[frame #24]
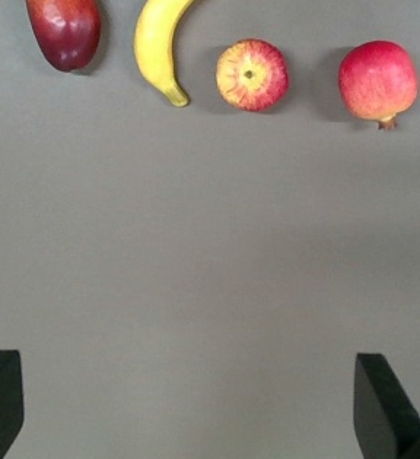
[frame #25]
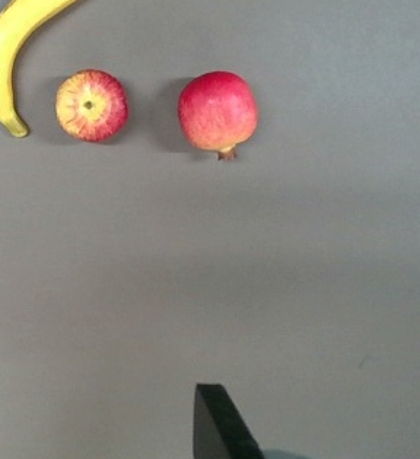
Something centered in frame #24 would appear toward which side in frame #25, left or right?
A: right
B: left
B: left
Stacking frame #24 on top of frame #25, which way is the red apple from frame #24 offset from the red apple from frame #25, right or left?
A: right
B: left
A: right
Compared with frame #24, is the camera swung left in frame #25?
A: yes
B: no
B: no
